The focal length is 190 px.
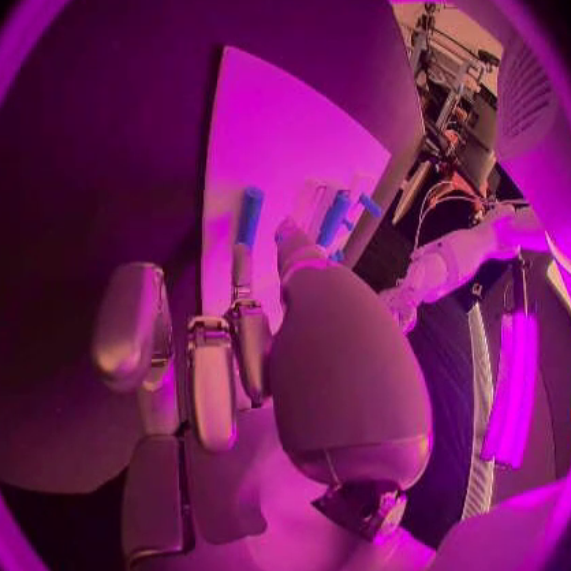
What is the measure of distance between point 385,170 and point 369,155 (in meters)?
0.153

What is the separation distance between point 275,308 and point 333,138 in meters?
0.222

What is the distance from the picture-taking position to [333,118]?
5.80 inches

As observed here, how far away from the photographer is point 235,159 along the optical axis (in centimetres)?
10.7

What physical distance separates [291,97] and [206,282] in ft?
0.447

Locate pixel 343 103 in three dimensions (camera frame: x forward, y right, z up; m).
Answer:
(0.143, 0.057, 0.143)

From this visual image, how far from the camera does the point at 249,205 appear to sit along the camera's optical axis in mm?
125

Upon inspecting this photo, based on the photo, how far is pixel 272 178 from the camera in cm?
14.1

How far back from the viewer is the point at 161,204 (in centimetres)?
9.0

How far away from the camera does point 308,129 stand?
0.135m

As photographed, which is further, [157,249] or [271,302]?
[271,302]

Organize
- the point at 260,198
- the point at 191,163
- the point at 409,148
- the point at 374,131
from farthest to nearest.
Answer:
1. the point at 409,148
2. the point at 374,131
3. the point at 260,198
4. the point at 191,163

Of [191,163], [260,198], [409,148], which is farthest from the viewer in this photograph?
[409,148]

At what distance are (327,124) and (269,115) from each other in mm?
72

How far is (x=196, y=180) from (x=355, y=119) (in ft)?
0.604

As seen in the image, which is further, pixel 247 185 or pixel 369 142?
pixel 369 142

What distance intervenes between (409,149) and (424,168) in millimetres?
1351

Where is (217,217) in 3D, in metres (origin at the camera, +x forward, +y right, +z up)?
(0.124, -0.048, 0.039)

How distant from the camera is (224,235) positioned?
0.456ft

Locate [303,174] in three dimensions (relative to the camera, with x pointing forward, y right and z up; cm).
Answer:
(16.7, 1.8, 8.6)

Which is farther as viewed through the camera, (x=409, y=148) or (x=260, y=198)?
(x=409, y=148)

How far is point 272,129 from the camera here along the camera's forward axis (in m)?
0.113

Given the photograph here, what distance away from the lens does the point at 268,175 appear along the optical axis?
0.137 m
